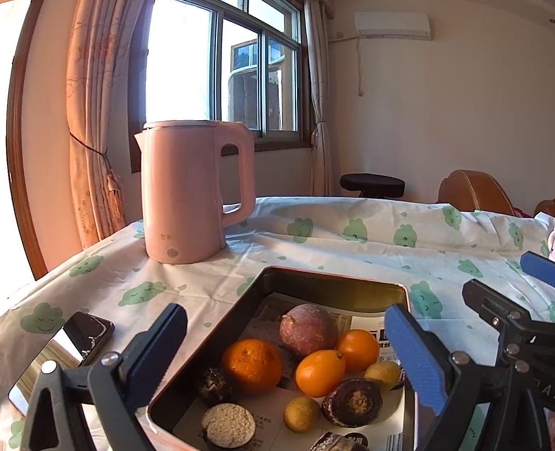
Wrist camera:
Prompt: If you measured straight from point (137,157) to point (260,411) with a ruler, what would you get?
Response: 1.09m.

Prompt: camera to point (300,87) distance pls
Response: 2.12m.

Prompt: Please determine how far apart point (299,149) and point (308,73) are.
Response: 0.80m.

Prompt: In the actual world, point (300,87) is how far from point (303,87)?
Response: 0.03m.

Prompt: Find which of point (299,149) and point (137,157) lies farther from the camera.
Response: Point (299,149).

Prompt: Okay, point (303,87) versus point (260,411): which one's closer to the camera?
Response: Point (260,411).

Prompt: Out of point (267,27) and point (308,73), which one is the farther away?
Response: Point (308,73).

